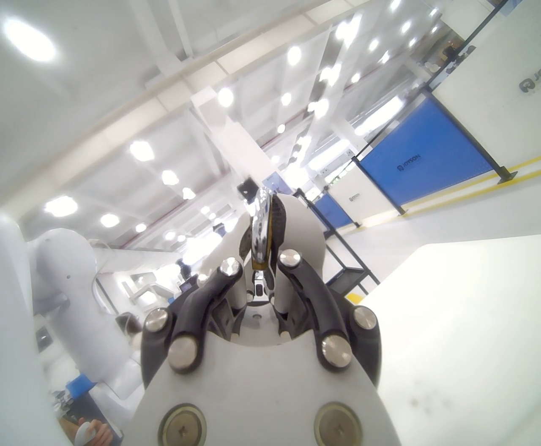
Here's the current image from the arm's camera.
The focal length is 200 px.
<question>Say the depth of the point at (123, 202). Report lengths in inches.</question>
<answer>140.2 inches</answer>
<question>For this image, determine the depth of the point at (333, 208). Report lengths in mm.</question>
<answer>4500 millimetres</answer>
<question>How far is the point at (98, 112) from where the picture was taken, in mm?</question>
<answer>2167 millimetres</answer>
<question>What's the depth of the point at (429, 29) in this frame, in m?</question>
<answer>4.315 metres</answer>
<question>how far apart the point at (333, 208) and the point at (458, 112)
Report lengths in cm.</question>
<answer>289.7 centimetres</answer>
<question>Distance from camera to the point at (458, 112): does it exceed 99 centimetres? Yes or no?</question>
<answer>yes</answer>
